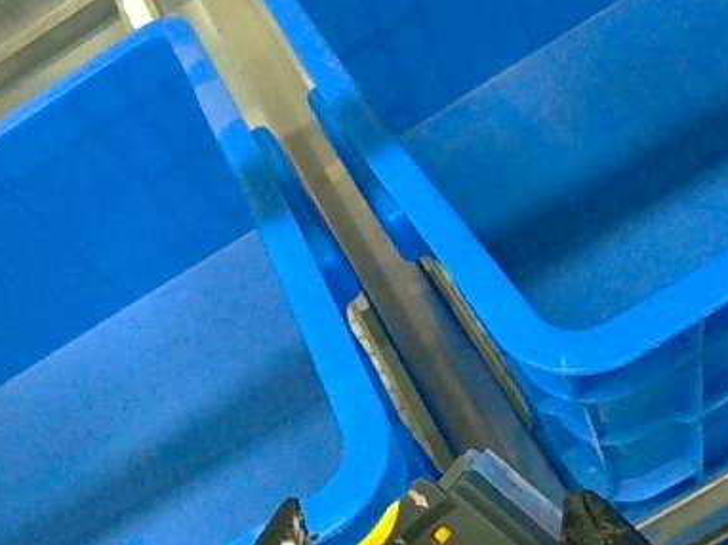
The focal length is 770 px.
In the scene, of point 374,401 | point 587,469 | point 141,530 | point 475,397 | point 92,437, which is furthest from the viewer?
point 92,437

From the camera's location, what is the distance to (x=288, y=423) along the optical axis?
44.3cm

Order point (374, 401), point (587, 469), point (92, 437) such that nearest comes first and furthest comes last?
point (374, 401) < point (587, 469) < point (92, 437)

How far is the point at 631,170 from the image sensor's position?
46.3 cm

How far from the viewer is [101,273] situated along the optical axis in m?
0.517

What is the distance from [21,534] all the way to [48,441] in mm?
63

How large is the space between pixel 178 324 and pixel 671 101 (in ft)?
1.132

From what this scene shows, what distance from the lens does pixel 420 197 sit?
0.279 m

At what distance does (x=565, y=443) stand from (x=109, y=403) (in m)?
0.319

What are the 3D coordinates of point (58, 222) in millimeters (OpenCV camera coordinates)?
(-188, -30, 479)

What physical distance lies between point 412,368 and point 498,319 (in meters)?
0.189

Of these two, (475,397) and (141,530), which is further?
(141,530)

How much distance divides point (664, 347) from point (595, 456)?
8.0 centimetres

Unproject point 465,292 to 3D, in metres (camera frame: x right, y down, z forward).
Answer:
(0.032, 0.007, 0.243)

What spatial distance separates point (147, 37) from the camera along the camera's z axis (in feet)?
1.414

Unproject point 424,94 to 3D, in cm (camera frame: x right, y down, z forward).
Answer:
(4.0, -11.7, 52.6)

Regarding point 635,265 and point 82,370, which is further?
point 82,370

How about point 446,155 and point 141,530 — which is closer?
point 141,530

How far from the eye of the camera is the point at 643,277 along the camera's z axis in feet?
1.368

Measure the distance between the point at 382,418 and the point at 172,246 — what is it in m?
0.328

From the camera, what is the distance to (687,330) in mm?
221

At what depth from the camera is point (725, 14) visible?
504 mm

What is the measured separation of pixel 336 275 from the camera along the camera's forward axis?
314 mm
